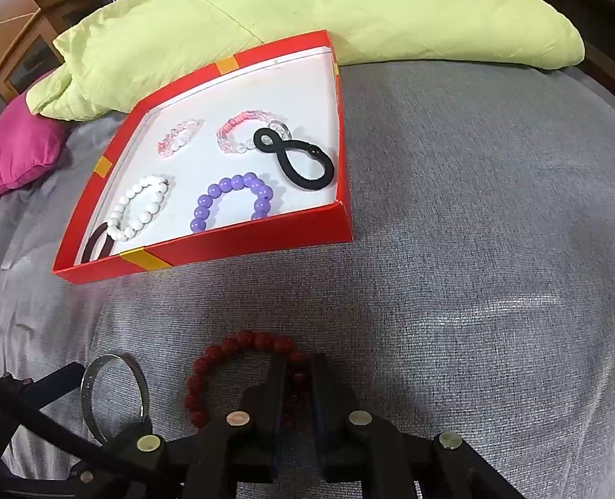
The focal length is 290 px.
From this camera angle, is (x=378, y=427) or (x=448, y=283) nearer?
(x=378, y=427)

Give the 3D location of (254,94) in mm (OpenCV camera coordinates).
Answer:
(-50, -156, 257)

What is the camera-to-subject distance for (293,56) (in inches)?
11.09

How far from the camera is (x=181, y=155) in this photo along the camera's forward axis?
0.239 meters

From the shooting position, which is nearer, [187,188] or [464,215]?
[464,215]

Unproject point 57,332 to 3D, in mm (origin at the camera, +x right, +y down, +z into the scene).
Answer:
(-222, 65, 180)

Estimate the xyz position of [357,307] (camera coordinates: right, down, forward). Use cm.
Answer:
(2.3, 2.7, 13.1)

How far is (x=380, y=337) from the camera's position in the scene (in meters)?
0.121

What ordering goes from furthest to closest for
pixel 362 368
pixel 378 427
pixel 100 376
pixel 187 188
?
1. pixel 187 188
2. pixel 100 376
3. pixel 362 368
4. pixel 378 427

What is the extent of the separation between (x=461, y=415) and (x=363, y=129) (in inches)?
7.53

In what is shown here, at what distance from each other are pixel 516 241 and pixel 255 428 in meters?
0.152

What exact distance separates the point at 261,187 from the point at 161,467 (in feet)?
0.496

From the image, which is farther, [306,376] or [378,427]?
[306,376]

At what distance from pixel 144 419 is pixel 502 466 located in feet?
0.603

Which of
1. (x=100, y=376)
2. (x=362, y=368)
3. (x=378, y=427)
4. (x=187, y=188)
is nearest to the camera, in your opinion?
(x=378, y=427)

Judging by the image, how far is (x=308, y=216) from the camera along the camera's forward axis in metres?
0.132

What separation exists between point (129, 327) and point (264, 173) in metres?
0.135

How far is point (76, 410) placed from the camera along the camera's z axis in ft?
0.445

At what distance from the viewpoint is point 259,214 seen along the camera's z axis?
0.162 meters

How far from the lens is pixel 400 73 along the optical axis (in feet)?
0.808

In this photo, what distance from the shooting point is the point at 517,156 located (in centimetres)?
16.1

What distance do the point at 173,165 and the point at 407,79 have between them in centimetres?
23.2

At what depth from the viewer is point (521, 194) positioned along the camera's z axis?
0.144 metres
